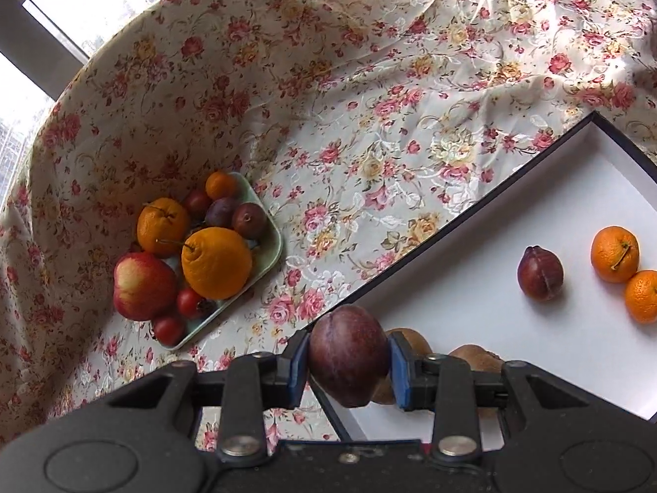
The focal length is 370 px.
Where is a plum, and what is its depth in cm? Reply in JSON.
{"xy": [349, 361], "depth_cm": 11.8}
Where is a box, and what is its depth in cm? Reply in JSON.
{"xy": [588, 202], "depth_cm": 26.2}
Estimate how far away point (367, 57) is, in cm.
40.8
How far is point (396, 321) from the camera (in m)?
0.283
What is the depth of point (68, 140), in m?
0.298
